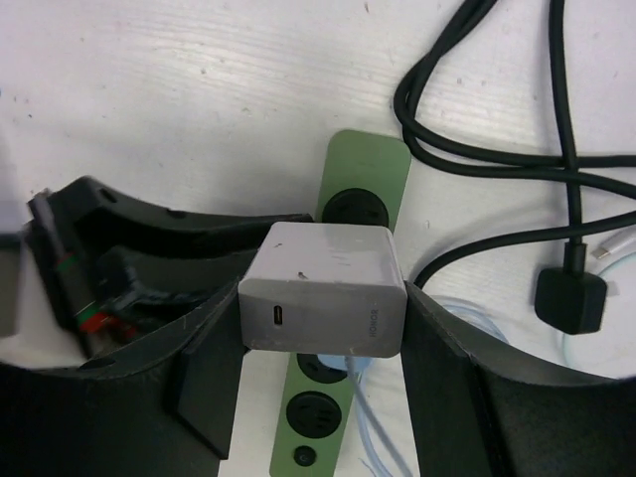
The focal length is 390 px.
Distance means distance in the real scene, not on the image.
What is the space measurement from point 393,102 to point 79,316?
182 mm

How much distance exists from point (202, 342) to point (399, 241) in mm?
178

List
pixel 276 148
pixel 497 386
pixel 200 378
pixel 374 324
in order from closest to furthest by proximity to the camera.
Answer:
pixel 497 386
pixel 200 378
pixel 374 324
pixel 276 148

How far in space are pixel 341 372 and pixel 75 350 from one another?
157mm

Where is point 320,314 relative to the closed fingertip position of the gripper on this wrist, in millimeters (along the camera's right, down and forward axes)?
(0, 5, -21)

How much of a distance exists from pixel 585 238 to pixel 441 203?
9.2cm

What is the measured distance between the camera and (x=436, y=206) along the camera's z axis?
0.24m

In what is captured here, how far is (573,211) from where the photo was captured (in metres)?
0.22

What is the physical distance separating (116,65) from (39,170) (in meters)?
0.09

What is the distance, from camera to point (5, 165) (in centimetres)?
25.7

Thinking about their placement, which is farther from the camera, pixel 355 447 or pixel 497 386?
pixel 355 447

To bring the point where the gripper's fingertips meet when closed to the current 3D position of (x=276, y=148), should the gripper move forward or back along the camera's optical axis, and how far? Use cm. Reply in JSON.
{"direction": "forward", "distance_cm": 9.0}

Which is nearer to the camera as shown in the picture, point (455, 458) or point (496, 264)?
point (455, 458)

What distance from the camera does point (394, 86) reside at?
0.735 feet

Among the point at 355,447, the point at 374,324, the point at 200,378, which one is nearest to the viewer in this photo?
the point at 200,378

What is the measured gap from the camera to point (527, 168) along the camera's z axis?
0.22 m

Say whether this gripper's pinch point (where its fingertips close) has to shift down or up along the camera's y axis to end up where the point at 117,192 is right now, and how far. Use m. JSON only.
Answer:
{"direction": "up", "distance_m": 0.039}

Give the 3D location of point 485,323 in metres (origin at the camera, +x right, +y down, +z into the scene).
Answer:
(0.107, 0.053, 0.261)

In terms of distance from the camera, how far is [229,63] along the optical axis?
0.747ft

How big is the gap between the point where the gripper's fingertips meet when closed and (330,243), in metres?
0.02

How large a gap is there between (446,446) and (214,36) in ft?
0.77

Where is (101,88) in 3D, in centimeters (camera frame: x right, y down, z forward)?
(-13.8, -9.6, 23.8)

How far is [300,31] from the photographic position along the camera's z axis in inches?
8.65

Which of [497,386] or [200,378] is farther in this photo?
[200,378]

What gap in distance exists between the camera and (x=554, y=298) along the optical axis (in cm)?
23.1

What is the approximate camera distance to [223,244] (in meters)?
0.19

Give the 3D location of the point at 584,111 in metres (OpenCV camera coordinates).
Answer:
(0.147, -0.076, 0.219)
